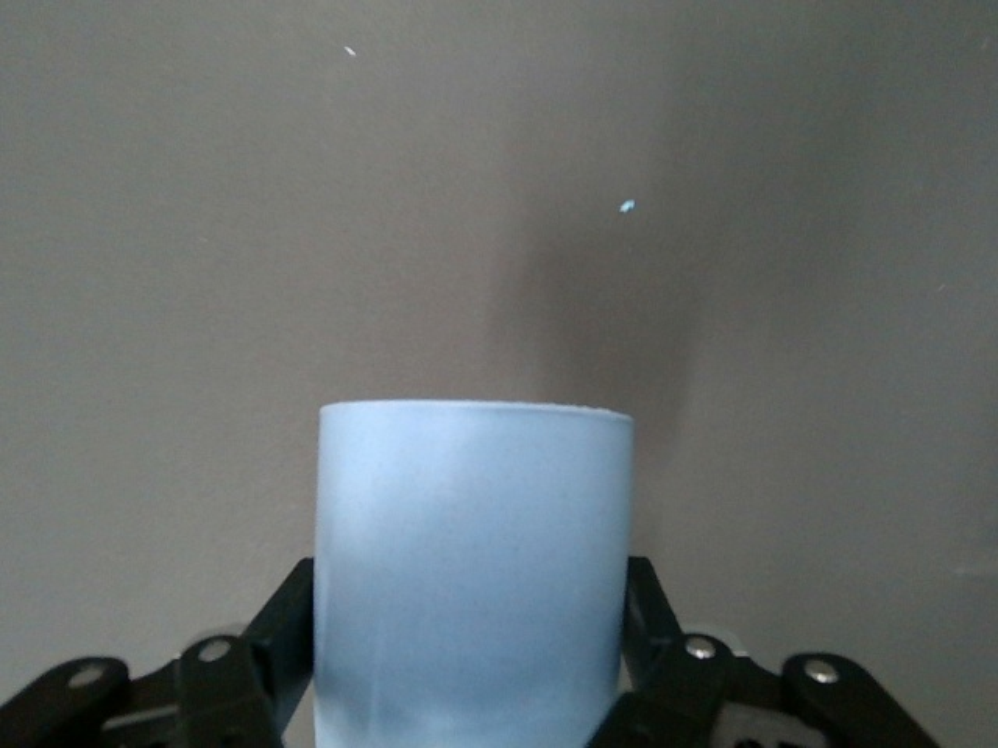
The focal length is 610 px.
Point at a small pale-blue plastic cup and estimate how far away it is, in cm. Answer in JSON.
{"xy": [473, 521], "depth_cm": 10.4}
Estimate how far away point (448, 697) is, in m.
0.104
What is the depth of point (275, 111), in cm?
28.7
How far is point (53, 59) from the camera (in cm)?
28.2
